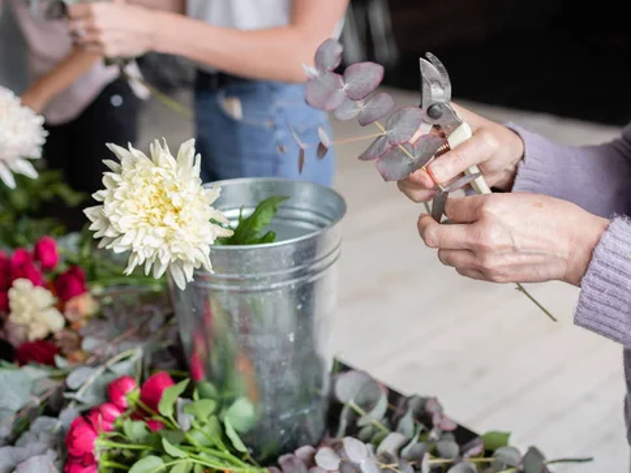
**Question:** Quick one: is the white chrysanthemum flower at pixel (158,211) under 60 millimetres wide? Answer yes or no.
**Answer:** No.

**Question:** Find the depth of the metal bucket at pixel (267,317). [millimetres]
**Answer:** It's roughly 990 millimetres from the lens.

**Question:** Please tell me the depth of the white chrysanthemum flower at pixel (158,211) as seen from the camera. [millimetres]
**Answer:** About 910 millimetres from the camera.

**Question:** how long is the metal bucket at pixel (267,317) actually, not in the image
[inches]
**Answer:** It measures roughly 9.4 inches.

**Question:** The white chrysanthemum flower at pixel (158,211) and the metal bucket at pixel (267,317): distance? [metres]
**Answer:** It's about 0.147 metres.

